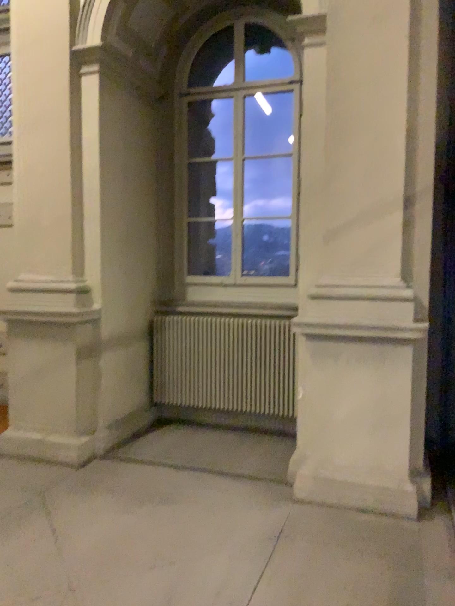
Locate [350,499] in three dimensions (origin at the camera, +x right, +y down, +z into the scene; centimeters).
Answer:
(87, 142, 352)

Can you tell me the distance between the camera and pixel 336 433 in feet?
11.7

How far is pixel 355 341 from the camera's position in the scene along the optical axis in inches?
138

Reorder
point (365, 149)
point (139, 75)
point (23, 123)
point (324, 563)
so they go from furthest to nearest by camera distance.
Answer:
point (139, 75) → point (23, 123) → point (365, 149) → point (324, 563)

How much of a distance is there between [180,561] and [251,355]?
7.23 feet

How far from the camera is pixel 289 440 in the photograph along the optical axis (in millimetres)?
4660

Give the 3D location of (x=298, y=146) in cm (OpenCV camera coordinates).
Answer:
(55, -114, 384)

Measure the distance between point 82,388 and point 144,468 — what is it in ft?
2.86

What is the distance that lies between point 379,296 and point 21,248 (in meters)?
3.09

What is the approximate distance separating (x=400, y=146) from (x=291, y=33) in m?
1.28

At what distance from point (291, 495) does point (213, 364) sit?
1.60 m

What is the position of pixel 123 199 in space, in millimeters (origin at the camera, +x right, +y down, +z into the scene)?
(-974, -921, 4766)

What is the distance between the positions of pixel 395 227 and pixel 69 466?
10.6 ft

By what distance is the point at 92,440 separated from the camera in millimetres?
4398

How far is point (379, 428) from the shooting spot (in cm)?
347

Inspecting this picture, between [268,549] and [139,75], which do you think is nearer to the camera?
[268,549]

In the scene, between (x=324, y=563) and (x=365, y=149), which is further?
(x=365, y=149)

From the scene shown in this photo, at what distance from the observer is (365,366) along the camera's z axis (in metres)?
3.48

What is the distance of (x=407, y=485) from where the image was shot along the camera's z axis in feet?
11.4

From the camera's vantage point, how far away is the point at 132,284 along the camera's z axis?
16.3 ft

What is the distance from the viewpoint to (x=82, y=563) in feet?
9.43

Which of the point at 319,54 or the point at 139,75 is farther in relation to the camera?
the point at 139,75

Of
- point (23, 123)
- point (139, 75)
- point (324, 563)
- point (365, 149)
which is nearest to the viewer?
point (324, 563)
